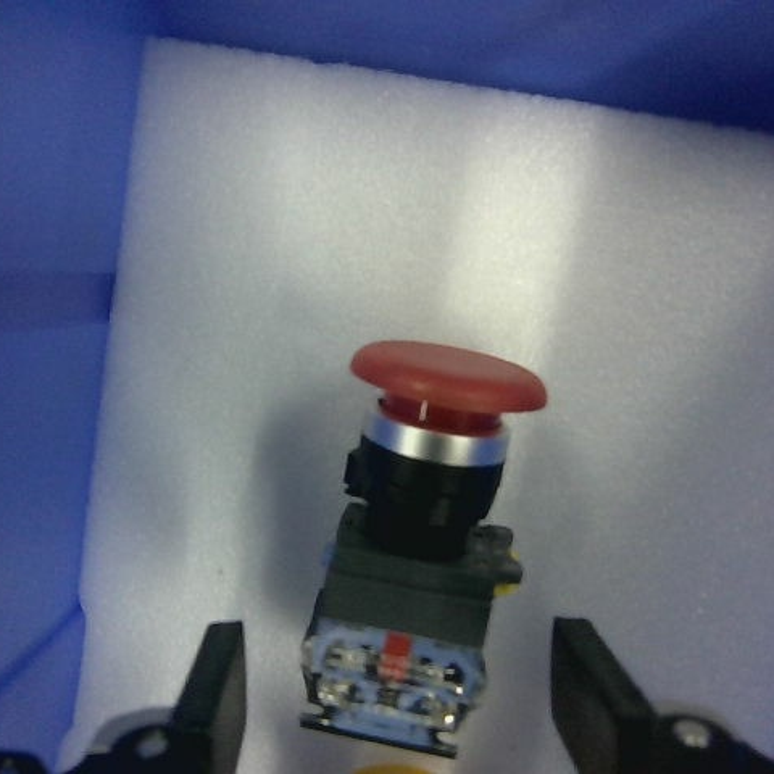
vertical fingertip jog to the red button at pixel (445, 484) in wrist frame:
4 centimetres up
